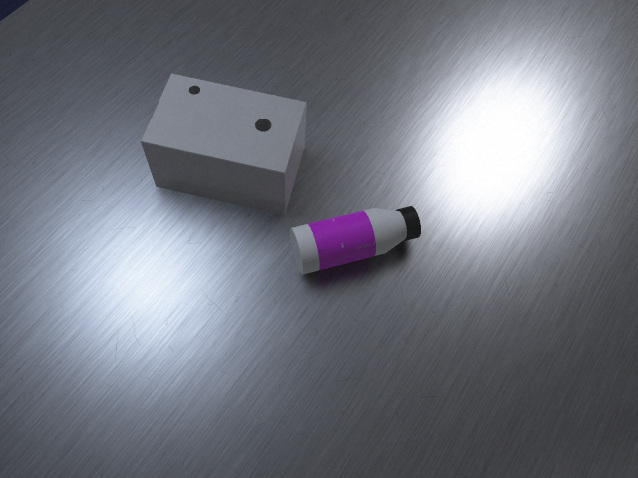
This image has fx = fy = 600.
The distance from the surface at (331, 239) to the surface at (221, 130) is 136 millimeters.
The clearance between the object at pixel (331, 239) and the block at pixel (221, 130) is 28 millimeters.
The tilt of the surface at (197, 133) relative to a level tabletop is 0 deg.
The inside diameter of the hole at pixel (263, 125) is 15 millimeters.
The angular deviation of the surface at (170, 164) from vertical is 0 deg.
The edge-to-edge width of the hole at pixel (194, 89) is 10 millimeters.
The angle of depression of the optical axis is 62 deg.
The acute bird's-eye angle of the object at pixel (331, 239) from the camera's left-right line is 17 deg.
